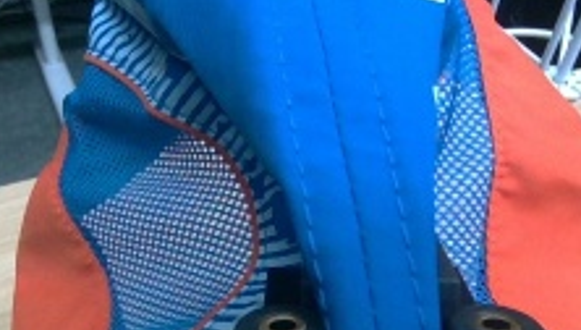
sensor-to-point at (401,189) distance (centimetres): 8
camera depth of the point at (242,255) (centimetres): 10
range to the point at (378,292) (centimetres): 8
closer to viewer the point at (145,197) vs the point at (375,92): point at (375,92)
